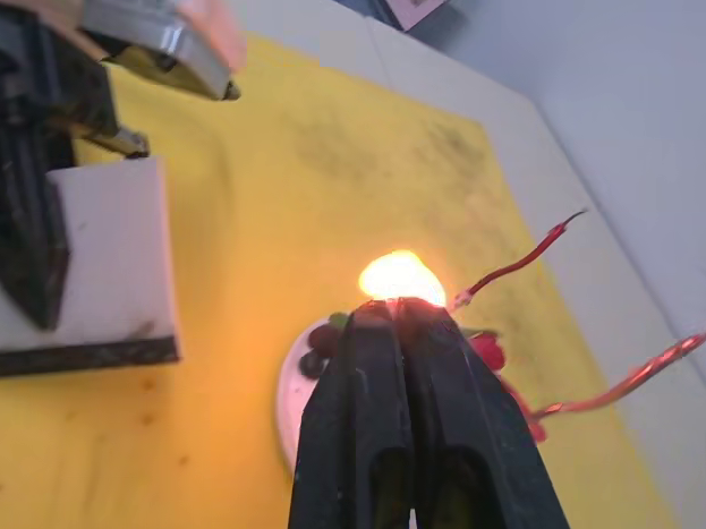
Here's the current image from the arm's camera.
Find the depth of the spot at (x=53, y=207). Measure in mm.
Measured from the camera, the spot at (x=53, y=207) is 159 mm away.
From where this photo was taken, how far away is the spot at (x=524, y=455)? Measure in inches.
Relative to the camera, the spot at (x=524, y=455) sits at a depth of 2.4 in.
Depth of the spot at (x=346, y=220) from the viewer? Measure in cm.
The spot at (x=346, y=220) has a depth from the camera of 33.2 cm.
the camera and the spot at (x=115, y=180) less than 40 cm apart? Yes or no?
Yes
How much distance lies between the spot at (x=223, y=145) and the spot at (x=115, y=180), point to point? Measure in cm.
The distance from the spot at (x=223, y=145) to the spot at (x=115, y=180) is 15.1 cm.
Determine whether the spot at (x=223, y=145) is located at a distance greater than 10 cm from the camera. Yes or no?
Yes
